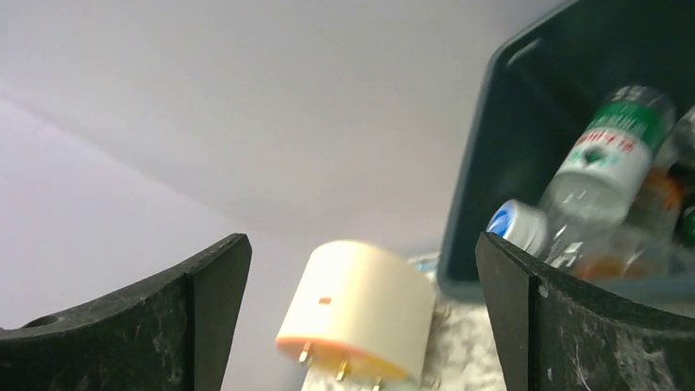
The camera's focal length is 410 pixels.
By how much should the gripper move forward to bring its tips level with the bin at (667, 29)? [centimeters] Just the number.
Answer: 22.8
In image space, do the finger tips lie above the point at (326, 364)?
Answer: yes
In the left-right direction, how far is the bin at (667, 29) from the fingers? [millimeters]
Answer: right by 245
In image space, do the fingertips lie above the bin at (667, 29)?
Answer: no
